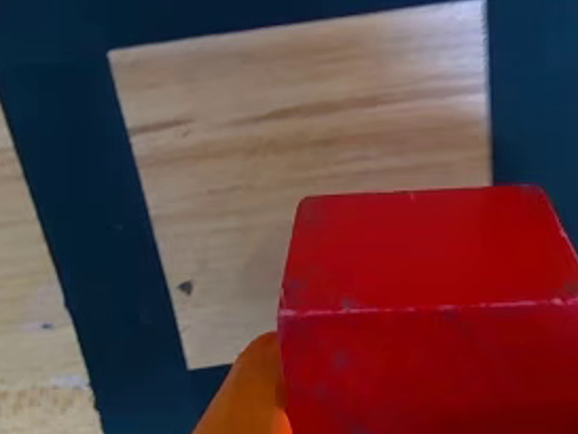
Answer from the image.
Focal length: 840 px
Which lies at the greater depth: the surface at x=5, y=388 or the red cube seen at x=435, y=329? -> the surface at x=5, y=388
In this picture, how far from the camera is the surface at x=85, y=240? -> 16 cm
Quick one: depth of the surface at x=111, y=394? -> 17 cm
